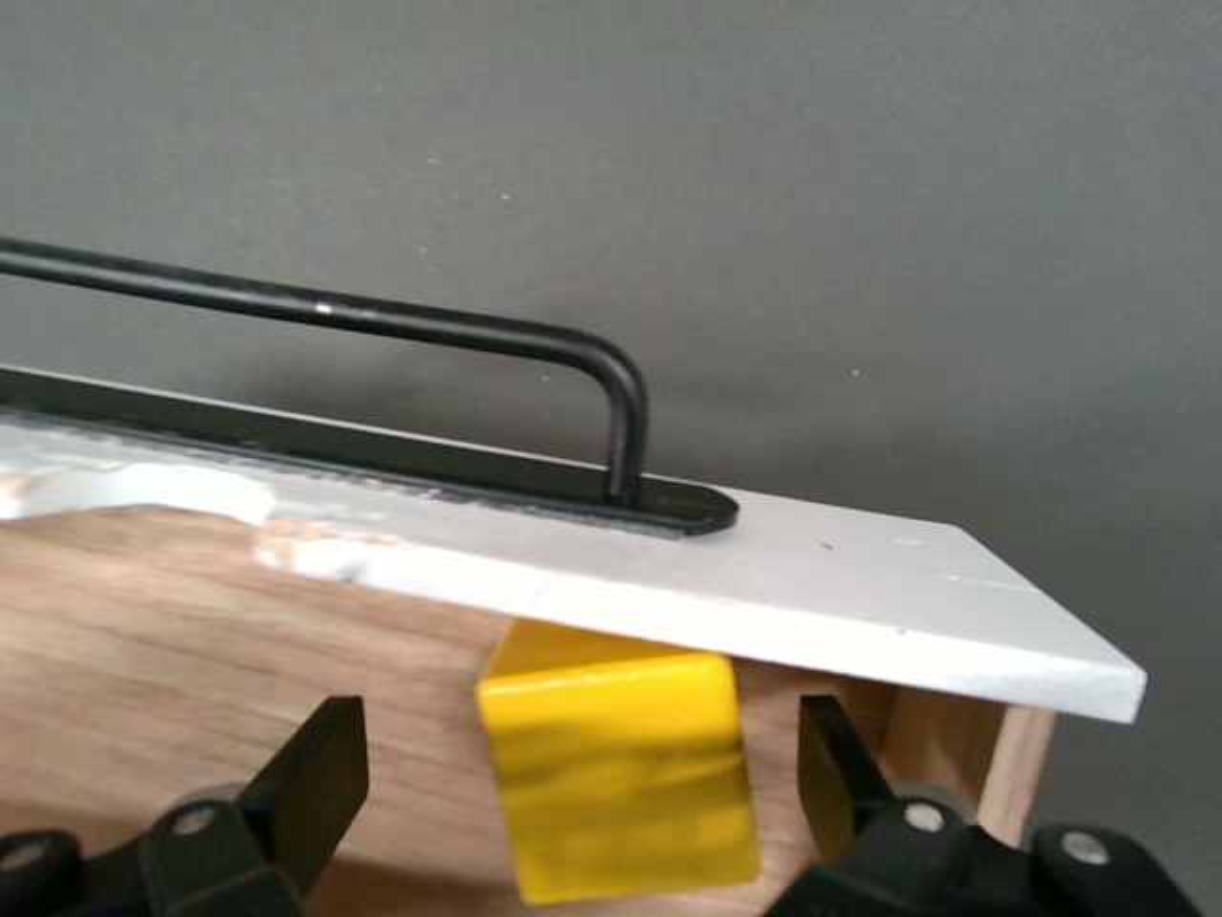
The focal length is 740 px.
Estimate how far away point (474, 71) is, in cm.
27.0
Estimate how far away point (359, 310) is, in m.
0.139
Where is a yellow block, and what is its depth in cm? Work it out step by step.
Pixel: (613, 730)
Edge pixels: (496, 771), (740, 735)
Size in the image = sqrt((740 - 496)^2 + (771 - 735)^2) = 247 px
Physical size: about 4.8 cm
Depth = focal length * physical size / size in the image = 740 * 4.8 / 247 = 14.4 cm
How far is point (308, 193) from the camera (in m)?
0.282
